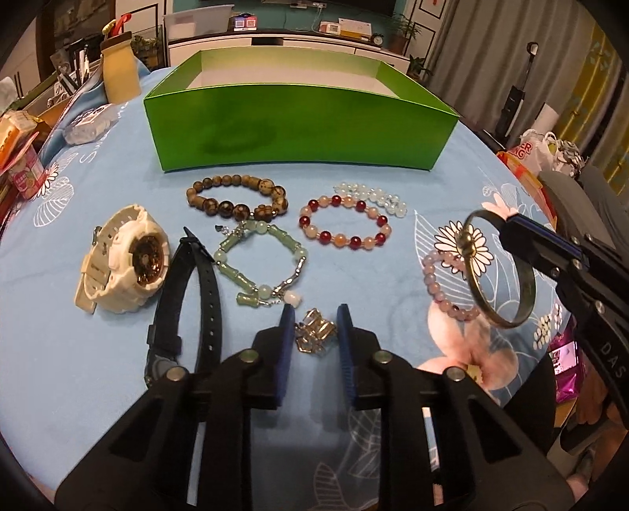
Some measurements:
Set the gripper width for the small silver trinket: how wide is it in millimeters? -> 22mm
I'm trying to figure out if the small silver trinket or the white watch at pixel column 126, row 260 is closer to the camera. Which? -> the white watch
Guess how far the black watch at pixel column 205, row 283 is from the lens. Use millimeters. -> 123mm
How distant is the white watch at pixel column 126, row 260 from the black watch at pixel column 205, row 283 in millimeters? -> 47mm
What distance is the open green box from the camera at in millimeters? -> 175mm
